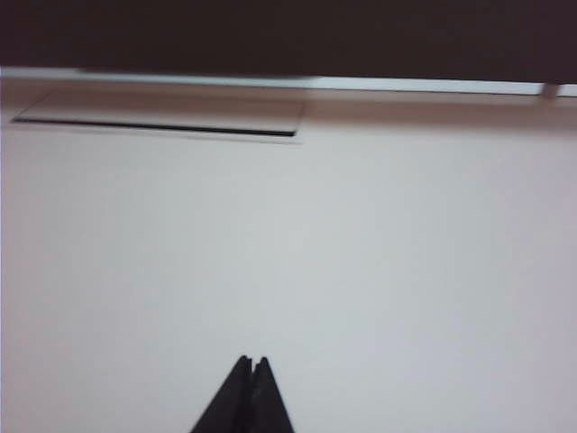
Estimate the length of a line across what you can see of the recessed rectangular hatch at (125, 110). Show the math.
True span ≈ 37.0 cm
Endpoints: (30, 106), (299, 119)
Span in pixels = √((299 - 30)² + (119 - 106)²) = 269 px
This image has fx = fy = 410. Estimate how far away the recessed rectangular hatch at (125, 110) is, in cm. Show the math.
Distance from the camera = focal length · true span / span in pixels = 410 · 37.0 / 269 = 56.4 cm
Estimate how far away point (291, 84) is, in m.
0.60
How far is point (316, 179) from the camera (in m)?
0.42
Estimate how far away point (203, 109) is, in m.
0.55
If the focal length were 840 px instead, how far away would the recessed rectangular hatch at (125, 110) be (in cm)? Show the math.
Distance from the camera = focal length · true span / span in pixels = 840 · 37.0 / 269 = 115.5 cm
